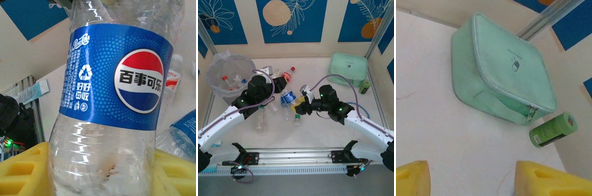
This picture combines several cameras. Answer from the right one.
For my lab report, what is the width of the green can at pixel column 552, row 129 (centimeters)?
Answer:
4.9 cm, roughly.
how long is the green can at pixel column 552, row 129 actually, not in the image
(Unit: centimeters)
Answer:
Probably 11.6 cm.
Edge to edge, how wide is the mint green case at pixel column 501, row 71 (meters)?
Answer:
Close to 0.291 m.
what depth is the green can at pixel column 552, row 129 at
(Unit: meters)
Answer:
Roughly 0.607 m.
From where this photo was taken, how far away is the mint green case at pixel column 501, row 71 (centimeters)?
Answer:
Close to 56.5 cm.
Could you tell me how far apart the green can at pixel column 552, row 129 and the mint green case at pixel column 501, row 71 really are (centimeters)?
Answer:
That's roughly 18.8 cm.
